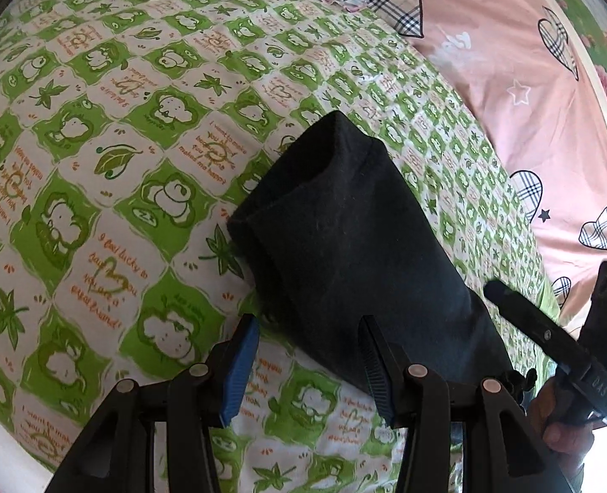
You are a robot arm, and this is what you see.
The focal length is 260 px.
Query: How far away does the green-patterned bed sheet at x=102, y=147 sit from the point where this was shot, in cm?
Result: Close to 9.9 cm.
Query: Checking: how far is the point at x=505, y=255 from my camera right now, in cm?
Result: I'd estimate 41.6 cm.
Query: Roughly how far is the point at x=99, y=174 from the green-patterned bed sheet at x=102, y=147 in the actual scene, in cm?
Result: About 1.8 cm.
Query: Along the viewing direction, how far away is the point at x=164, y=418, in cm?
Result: It's 6.0 cm away.
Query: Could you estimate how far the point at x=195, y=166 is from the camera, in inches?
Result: That's 5.1 in.
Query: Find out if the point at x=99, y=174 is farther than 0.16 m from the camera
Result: no
